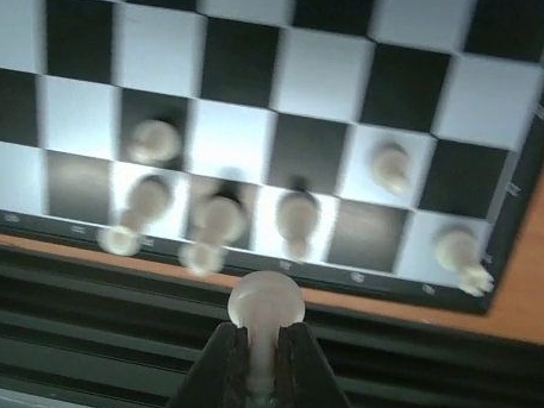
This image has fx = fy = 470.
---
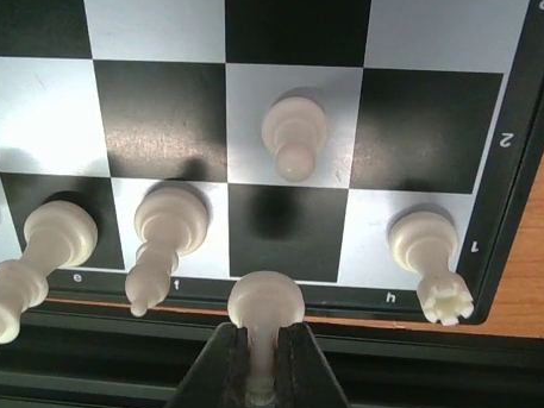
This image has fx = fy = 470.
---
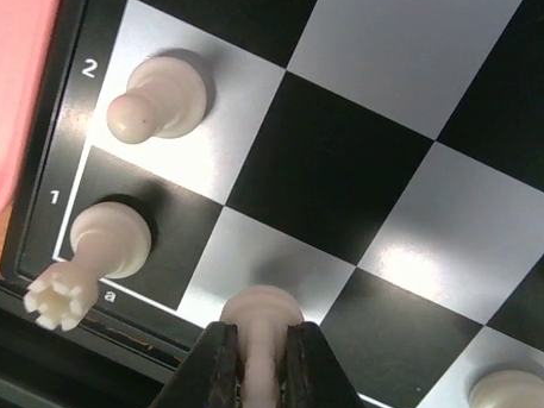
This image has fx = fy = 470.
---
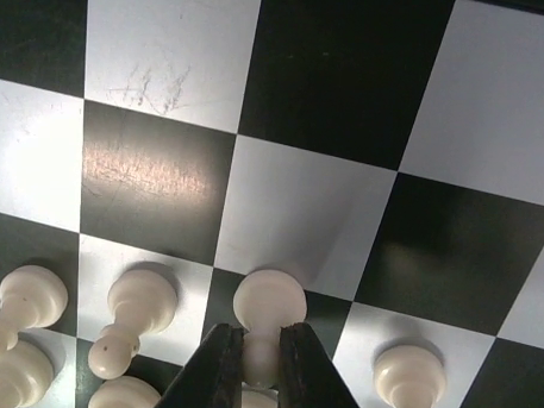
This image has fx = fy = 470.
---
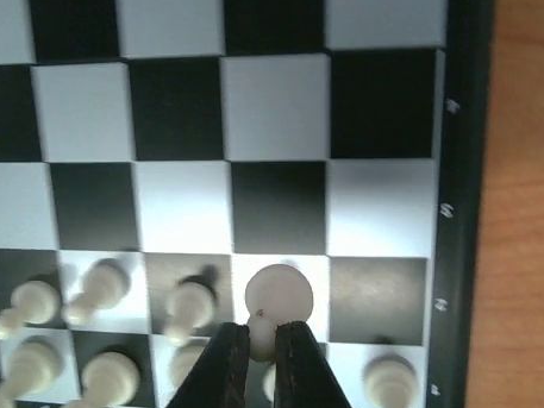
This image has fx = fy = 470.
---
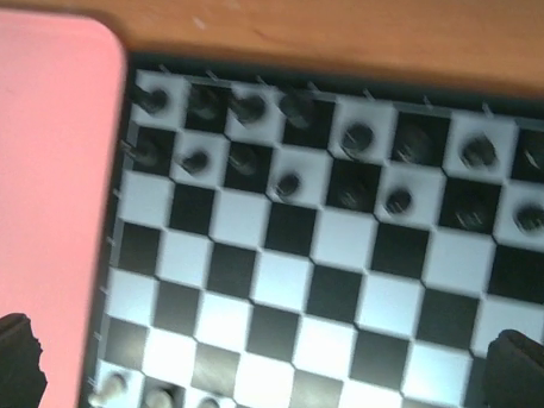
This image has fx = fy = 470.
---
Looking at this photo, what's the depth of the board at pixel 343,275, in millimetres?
271 mm.
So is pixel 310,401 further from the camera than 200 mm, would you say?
Yes.
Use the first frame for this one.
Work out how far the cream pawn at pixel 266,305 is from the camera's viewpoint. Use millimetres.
107 mm.
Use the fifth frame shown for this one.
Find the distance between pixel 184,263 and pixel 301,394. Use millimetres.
100 mm.
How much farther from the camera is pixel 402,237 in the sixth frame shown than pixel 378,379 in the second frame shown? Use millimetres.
62 mm.
